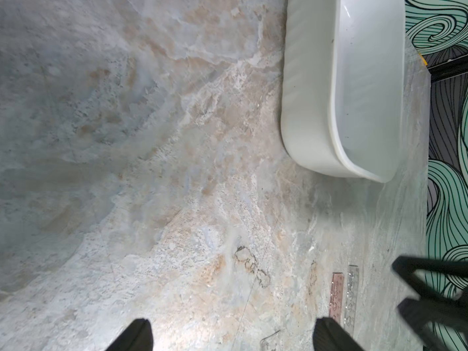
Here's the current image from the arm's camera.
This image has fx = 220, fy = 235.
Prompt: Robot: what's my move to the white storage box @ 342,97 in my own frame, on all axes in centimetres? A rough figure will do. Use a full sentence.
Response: The move that takes the tool tip to the white storage box, in its own frame, is 16 cm to the right, 7 cm up and 28 cm forward.

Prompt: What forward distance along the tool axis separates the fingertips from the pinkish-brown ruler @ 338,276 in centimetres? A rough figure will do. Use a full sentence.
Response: Depth-wise, along the approach, the pinkish-brown ruler @ 338,276 lies in front of the fingers by 17 cm.

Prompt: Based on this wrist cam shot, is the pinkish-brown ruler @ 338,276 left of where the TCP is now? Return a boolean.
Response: false

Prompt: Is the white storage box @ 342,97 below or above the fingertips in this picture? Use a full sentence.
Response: In the picture, the white storage box @ 342,97 is above the fingertips.

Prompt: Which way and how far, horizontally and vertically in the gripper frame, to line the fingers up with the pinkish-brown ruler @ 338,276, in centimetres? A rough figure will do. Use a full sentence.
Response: To center the pinkish-brown ruler @ 338,276 on the tool axis, the gripper moves 15 cm to the right and 14 cm down.

